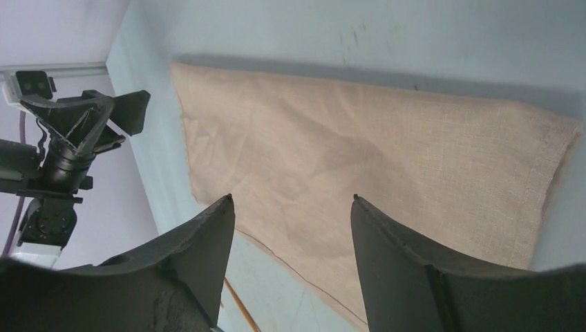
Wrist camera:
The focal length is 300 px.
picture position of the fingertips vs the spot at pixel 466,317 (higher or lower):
Higher.
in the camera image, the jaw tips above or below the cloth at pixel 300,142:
Below.
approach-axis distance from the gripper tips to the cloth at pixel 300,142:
12 centimetres.
